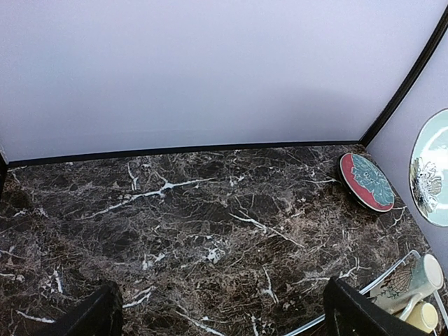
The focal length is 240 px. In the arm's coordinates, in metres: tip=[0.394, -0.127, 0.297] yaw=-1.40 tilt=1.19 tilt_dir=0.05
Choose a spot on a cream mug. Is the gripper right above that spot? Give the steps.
Cream mug: at (409, 283)
Going straight down, the gripper lands at: (170, 334)
Error right in the image: about 0.397 m
Error up in the image: about 0.030 m
Image right, in the arm's axes = (cos(yaw), sin(yaw)) = (cos(-1.40), sin(-1.40)) = (0.170, -0.985)
Image up, in the arm's axes = (-sin(yaw), cos(yaw)) = (0.985, 0.170)
Move = error right * image right + error up * image up = 0.397 * (0.170, -0.985) + 0.030 * (0.985, 0.170) = (0.097, -0.386) m
New position = tip + move = (0.394, -0.127) + (0.097, -0.386) = (0.491, -0.513) m
Distance to move = sqrt(0.097^2 + (-0.386)^2) = 0.398 m
Lined up (within 0.02 m)? 0.398 >= 0.02, so no
